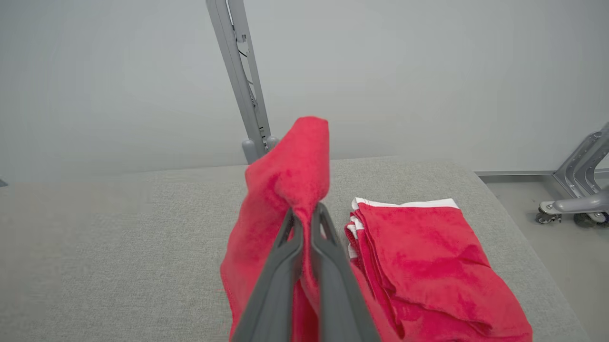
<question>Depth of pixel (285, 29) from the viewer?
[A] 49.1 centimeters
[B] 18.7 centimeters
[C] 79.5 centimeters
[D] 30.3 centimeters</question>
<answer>[A]</answer>
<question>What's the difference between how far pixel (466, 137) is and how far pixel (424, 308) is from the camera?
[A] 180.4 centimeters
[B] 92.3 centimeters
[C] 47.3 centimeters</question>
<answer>[C]</answer>
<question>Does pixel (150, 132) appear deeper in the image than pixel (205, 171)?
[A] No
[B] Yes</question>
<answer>[B]</answer>
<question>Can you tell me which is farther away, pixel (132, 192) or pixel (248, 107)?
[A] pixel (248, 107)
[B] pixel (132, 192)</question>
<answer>[A]</answer>
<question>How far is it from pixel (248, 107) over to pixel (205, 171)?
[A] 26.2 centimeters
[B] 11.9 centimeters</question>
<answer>[A]</answer>
